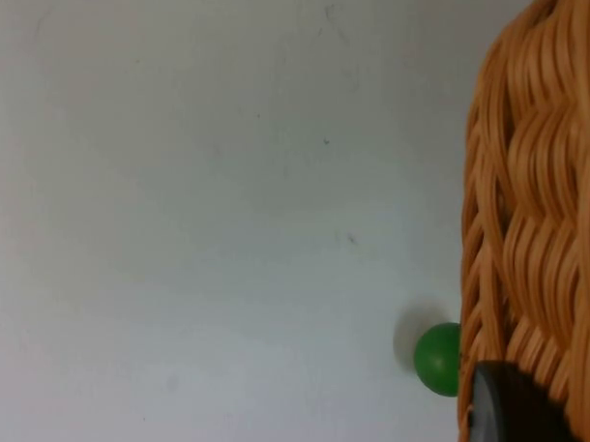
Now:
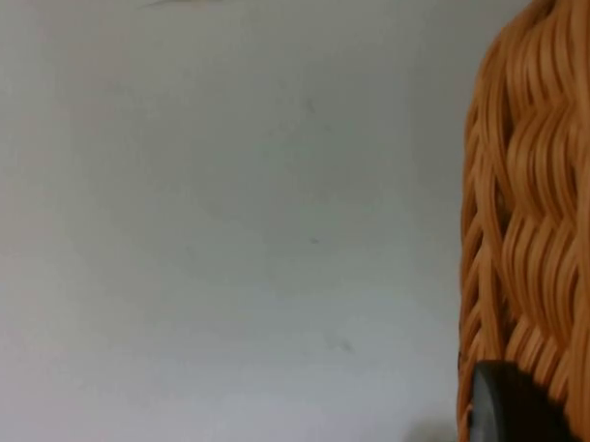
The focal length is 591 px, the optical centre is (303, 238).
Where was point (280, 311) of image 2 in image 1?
[294, 206]
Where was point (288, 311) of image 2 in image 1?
[300, 206]
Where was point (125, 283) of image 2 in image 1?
[158, 175]
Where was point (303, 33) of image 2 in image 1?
out of view
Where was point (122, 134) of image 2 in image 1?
[152, 38]
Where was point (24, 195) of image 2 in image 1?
[68, 92]
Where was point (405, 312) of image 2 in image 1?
[403, 210]
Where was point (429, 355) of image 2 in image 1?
[423, 249]
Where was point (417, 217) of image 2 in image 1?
[415, 124]
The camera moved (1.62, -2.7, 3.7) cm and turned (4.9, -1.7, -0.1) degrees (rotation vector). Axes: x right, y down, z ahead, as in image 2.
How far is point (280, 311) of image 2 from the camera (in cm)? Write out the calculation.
Same point in image 1: (294, 206)
Lens distortion: small
Without the rotation = (294, 206) rotated by (-4.9, 1.7, 0.1) degrees = (312, 257)
Shift in y = 257 - 311 = -54 px
Pixels from centre = 257 - 238 = 19 px
Depth = (focal length × move down - pixels from centre × move ahead) / shift = (591 × (-2.7) - 19 × 3.7) / (-54) = (-1595.7 - 70.3) / (-54) = -1666 / (-54) = 30.9 cm
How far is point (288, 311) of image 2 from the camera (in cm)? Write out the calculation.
Same point in image 1: (300, 206)
Lens distortion: small
Without the rotation = (300, 206) rotated by (-4.9, 1.7, 0.1) degrees = (318, 257)
Shift in y = 257 - 311 = -54 px
Pixels from centre = 257 - 238 = 19 px
Depth = (focal length × move down - pixels from centre × move ahead) / shift = (591 × (-2.7) - 19 × 3.7) / (-54) = (-1595.7 - 70.3) / (-54) = -1666 / (-54) = 30.9 cm
